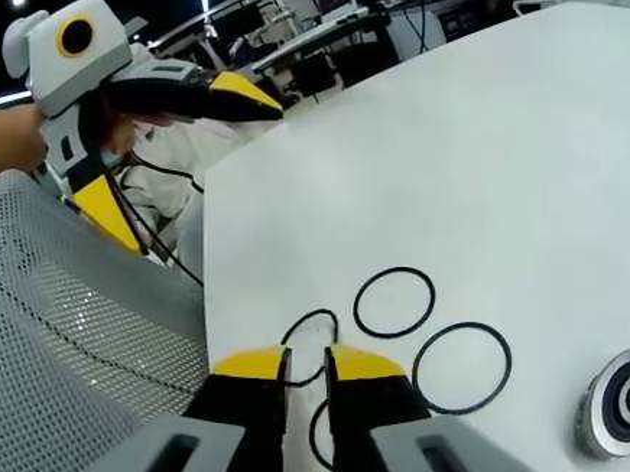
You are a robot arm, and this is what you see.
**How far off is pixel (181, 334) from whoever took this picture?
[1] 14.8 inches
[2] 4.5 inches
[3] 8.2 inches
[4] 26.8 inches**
[3]

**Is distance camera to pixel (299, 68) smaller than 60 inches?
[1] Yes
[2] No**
[2]

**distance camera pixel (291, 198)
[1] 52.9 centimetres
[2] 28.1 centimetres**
[2]

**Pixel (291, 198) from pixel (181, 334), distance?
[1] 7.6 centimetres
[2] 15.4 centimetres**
[2]

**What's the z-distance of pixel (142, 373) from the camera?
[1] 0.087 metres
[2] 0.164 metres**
[2]

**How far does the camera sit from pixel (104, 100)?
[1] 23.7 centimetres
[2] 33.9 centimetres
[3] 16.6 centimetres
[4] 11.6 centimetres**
[3]

